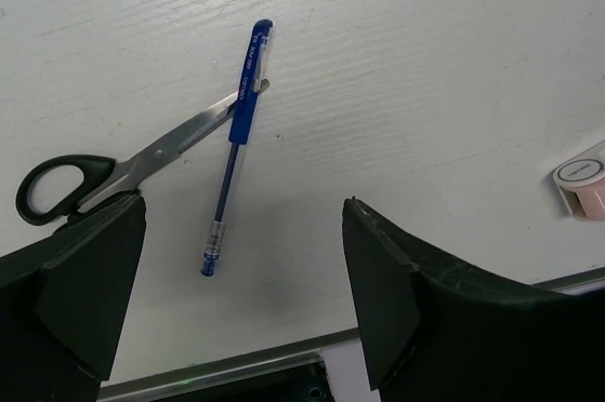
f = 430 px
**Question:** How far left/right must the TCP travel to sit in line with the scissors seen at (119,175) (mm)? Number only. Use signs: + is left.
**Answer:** 73

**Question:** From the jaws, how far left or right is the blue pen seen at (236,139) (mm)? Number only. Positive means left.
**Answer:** 6

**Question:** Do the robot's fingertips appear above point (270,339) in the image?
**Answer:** Yes

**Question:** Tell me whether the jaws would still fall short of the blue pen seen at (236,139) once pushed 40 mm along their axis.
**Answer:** Yes

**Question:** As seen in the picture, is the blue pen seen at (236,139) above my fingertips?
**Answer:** Yes

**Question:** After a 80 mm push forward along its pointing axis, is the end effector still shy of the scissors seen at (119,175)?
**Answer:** No

